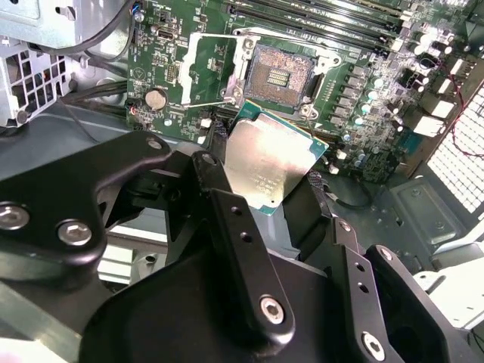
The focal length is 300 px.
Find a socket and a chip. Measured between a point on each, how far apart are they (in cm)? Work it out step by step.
Socket: at (281, 72), depth ≈ 28.3 cm
Chip: at (277, 154), depth ≈ 14.3 cm
Difference across the image ≈ 9.2 cm
Depth difference = 28.3 - 14.3 = 14.0 cm
Total distance = √(difference across the image² + depth difference²) = √(9.2² + 14.0²) = 16.8 cm
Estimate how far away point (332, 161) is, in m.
0.328
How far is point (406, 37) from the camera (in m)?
0.261
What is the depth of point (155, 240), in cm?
20.9
